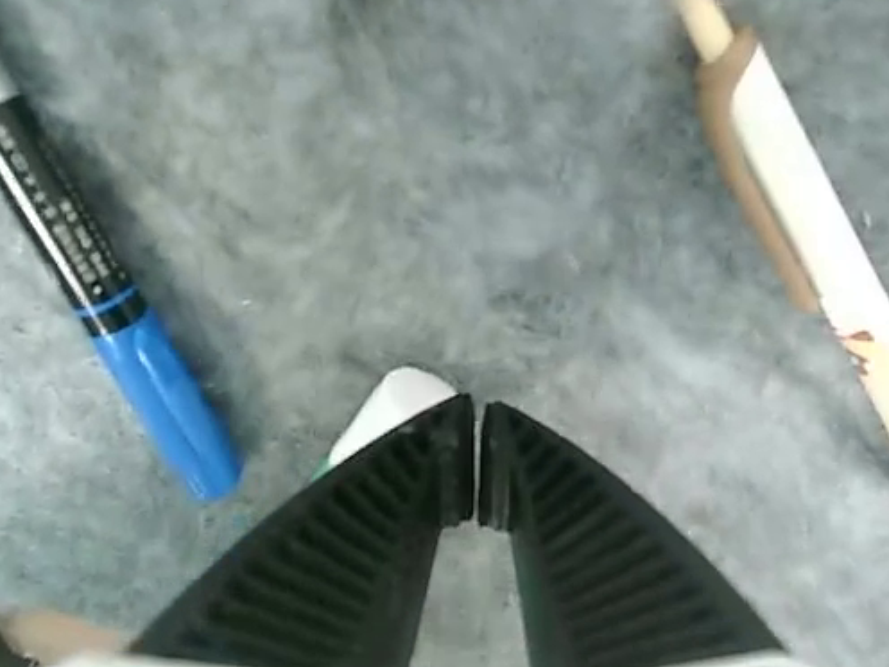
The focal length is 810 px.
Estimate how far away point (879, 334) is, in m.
0.14
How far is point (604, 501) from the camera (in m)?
0.11
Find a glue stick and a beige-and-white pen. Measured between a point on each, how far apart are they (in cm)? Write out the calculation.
Glue stick: at (391, 400), depth ≈ 14.8 cm
Beige-and-white pen: at (841, 273), depth ≈ 13.8 cm
Difference in the image plane ≈ 8.2 cm
Depth difference = 14.8 - 13.8 = 1.0 cm
Total distance = √(difference in the image plane² + depth difference²) = √(8.2² + 1.0²) = 8.3 cm
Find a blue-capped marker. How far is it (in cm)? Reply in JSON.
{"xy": [115, 321], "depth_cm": 14.0}
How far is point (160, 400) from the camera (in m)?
0.15
